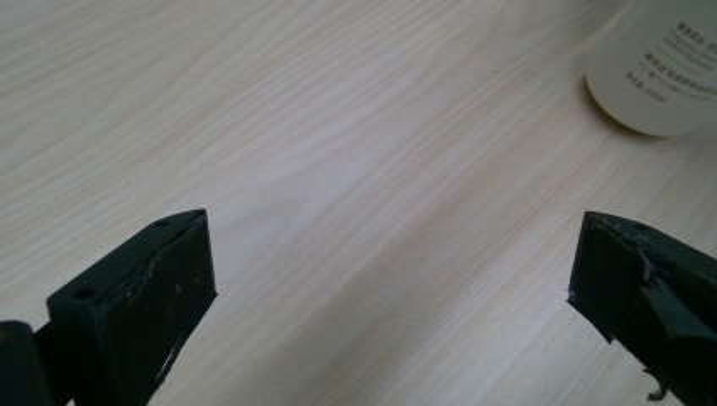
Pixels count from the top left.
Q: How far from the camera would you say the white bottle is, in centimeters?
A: It's 19.5 cm away.
